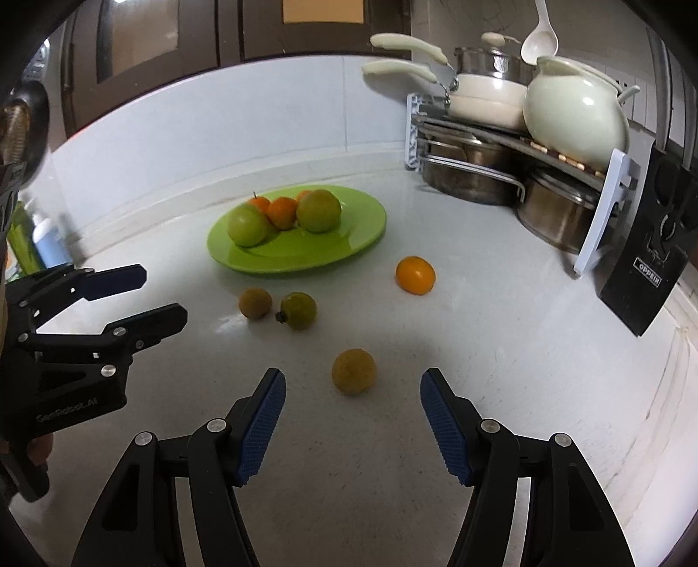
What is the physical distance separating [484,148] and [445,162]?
0.071m

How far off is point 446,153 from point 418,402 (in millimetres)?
365

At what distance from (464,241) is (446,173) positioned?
0.155 meters

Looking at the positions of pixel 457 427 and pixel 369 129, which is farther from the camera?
pixel 369 129

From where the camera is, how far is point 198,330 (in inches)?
8.16

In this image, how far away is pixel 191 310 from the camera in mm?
225

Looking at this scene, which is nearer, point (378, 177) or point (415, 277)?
point (415, 277)

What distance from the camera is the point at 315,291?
0.240 metres

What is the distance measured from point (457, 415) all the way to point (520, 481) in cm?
10.2

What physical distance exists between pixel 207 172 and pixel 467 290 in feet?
1.469

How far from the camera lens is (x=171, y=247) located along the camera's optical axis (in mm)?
319

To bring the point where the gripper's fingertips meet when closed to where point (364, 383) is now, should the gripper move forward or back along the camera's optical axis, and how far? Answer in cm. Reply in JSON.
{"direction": "forward", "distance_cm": 2.6}

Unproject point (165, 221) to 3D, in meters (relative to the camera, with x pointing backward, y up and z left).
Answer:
(-0.389, 0.143, 0.342)

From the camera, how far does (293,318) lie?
0.194 metres

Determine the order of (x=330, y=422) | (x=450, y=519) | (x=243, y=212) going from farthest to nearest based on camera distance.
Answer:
(x=243, y=212), (x=330, y=422), (x=450, y=519)

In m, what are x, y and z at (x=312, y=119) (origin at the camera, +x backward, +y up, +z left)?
(-0.396, 0.321, 0.072)

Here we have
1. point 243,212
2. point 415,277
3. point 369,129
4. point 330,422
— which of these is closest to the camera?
point 330,422

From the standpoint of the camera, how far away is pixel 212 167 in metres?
0.383

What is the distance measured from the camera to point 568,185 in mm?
239

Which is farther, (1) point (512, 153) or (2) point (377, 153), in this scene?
(2) point (377, 153)

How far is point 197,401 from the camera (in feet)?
0.518

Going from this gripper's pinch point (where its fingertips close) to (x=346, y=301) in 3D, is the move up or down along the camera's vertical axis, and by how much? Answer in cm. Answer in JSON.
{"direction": "up", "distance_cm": 3.5}

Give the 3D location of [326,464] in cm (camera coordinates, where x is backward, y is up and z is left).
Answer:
(-13.2, -9.4, 1.5)

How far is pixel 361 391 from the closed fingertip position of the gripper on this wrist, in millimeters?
36

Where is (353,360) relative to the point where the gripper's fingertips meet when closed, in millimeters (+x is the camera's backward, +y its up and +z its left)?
(-30, 0, 1)

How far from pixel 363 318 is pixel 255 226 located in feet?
0.511

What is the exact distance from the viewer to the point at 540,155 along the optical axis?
0.225 m
